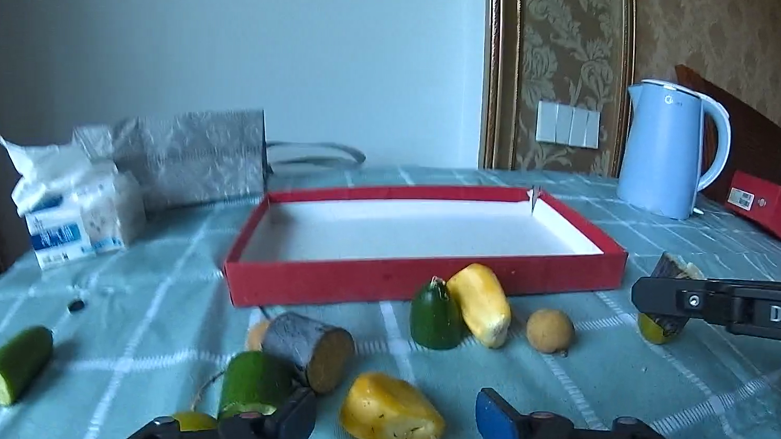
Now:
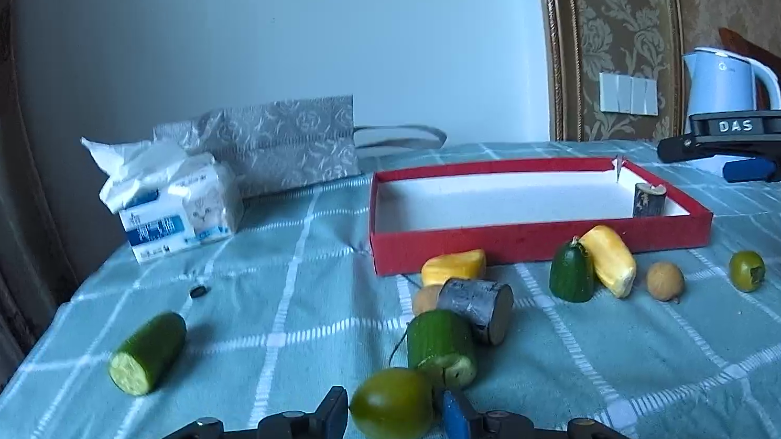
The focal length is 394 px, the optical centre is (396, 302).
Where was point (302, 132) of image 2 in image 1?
[210, 145]
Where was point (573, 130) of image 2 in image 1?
[503, 158]
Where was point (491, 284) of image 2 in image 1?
[323, 324]
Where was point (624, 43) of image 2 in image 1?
[569, 73]
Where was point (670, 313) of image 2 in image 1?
[552, 368]
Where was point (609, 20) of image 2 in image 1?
[556, 48]
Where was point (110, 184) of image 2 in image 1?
[21, 186]
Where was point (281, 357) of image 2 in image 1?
[122, 383]
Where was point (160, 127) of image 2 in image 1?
[80, 130]
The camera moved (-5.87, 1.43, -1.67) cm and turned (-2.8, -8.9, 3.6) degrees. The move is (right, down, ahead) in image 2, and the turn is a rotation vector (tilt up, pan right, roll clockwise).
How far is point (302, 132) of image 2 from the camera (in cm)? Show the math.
Same point in image 1: (210, 145)
Lens distortion: too large to triangulate
Estimated depth ≈ 48.8 cm
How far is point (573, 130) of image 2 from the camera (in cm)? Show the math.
Same point in image 1: (503, 158)
Lens distortion: too large to triangulate
Estimated depth ≈ 70.9 cm
